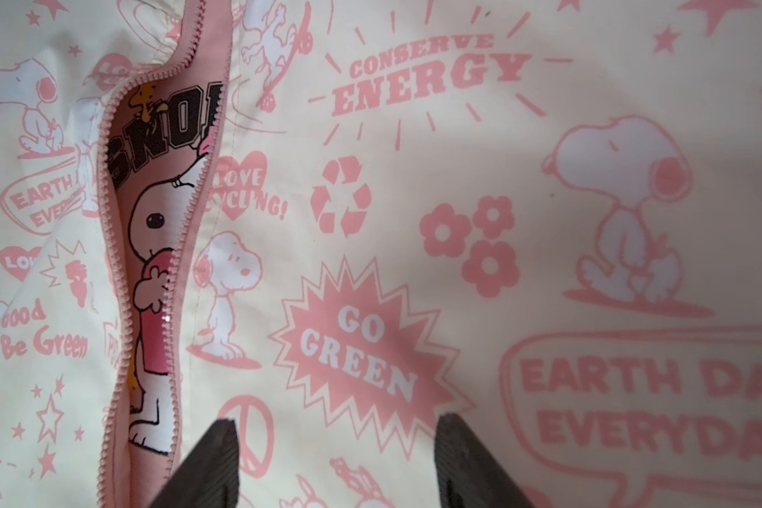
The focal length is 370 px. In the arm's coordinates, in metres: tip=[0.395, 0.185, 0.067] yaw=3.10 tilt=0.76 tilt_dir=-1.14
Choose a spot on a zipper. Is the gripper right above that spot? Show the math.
Zipper: pixel (182, 57)
Spot straight below the gripper: (378, 414)
Error right in the picture ≈ -0.098 m
Error up in the picture ≈ 0.151 m
Picture right, in the arm's axes = (cos(yaw), sin(yaw)) = (cos(3.10), sin(3.10)) = (-0.999, 0.042)
Picture up, in the arm's axes = (-sin(yaw), cos(yaw)) = (-0.042, -0.999)
Move = error right · picture right + error up · picture up = -0.098 · (-0.999, 0.042) + 0.151 · (-0.042, -0.999) = (0.092, -0.155) m
Target = tip + move = (0.395, 0.185) + (0.092, -0.155) = (0.487, 0.030) m
Length of the move = √(0.092² + (-0.155)²) = 0.180 m
Lined up (within 0.02 m)? 0.180 ≥ 0.02, so no
